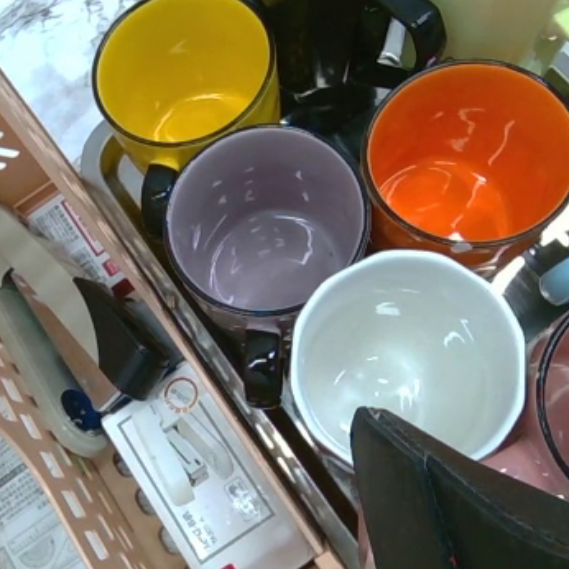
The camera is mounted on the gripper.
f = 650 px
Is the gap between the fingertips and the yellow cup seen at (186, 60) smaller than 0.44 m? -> yep
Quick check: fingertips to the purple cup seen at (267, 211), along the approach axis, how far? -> 0.196 m from the fingertips.
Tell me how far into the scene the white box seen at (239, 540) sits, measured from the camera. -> It's roughly 0.293 m from the lens.
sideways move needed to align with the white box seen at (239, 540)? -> That's 0.028 m to the right.
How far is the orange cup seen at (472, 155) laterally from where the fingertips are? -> Looks like 0.150 m to the right.
